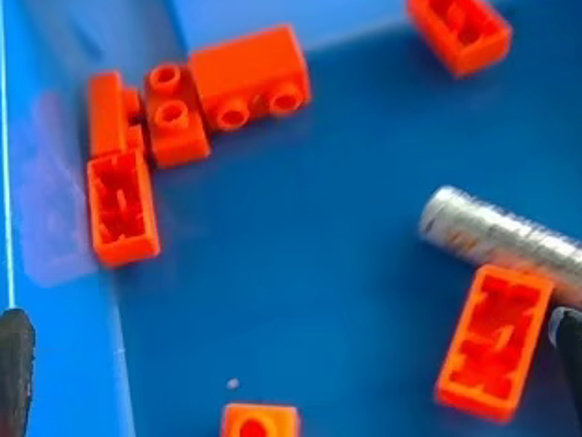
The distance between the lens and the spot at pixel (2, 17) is 179 millimeters.
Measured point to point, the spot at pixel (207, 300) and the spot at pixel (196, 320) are 6 millimeters apart.
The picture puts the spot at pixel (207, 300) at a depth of 185 millimeters.
